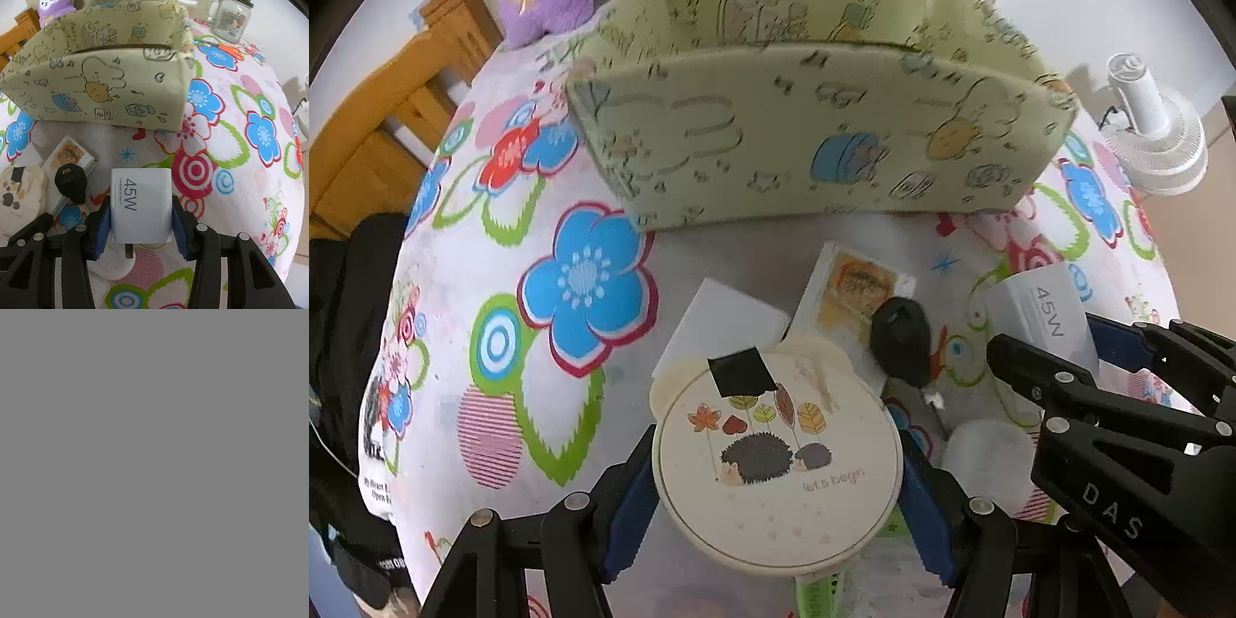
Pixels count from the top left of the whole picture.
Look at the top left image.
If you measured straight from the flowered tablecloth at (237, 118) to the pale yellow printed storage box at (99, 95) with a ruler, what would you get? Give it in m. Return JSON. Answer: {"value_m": 0.172}
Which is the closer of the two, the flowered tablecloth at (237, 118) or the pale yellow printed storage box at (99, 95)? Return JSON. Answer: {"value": "pale yellow printed storage box"}
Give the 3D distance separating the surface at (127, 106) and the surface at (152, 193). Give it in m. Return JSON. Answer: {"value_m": 0.070}
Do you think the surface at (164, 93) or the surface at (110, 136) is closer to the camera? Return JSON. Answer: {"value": "surface at (164, 93)"}
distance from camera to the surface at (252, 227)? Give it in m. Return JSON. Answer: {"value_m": 0.134}
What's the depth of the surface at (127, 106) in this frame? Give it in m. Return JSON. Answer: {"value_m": 0.112}
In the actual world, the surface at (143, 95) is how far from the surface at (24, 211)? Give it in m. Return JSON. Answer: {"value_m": 0.142}
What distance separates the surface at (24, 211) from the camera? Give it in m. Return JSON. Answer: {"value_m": 0.085}
